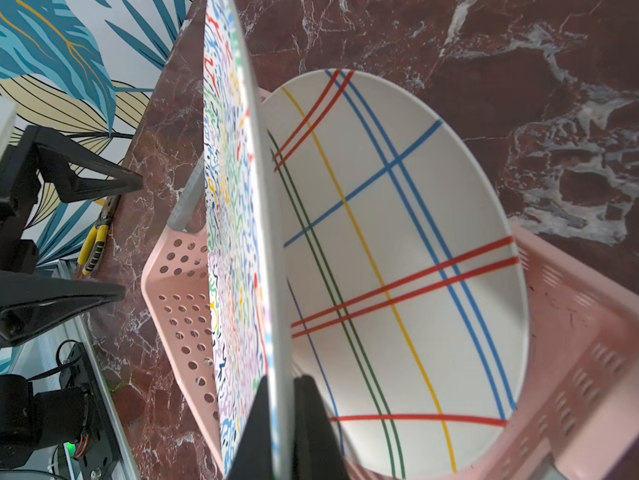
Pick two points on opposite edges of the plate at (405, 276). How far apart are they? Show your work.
Physical size: about 21.0 cm
Edges: (375, 77), (430, 477)
Apparent size = sqrt((430 - 375)^2 + (477 - 77)^2) = 404 px
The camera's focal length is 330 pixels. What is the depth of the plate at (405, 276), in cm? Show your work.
Distance from the camera = focal length * physical size / apparent size = 330 * 21.0 / 404 = 17.2 cm
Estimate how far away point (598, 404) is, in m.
0.121
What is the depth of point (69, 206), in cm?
64.7
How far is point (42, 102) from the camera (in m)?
0.556
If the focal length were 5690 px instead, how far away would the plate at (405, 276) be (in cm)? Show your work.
Distance from the camera = focal length * physical size / apparent size = 5690 * 21.0 / 404 = 295.8 cm
